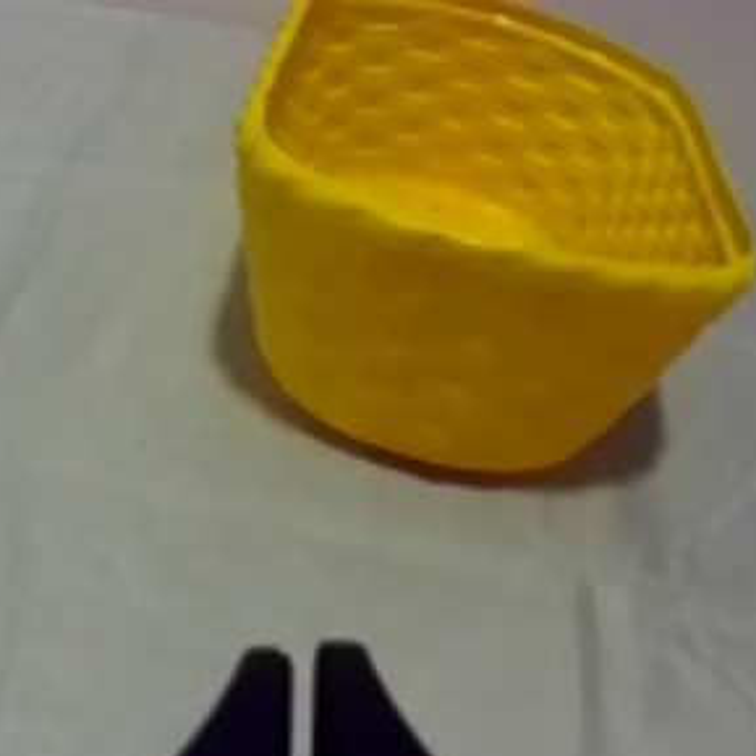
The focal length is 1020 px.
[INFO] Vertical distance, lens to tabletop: 25.9 cm.
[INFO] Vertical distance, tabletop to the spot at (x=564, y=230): 1.7 cm.
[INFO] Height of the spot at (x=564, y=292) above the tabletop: 9.8 cm.
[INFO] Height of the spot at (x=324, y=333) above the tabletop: 5.0 cm.
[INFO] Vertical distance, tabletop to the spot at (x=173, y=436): 0.0 cm.
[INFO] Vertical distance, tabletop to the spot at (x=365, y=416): 2.0 cm.
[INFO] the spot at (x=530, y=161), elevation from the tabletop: 3.6 cm.
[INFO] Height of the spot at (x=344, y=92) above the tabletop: 5.1 cm.
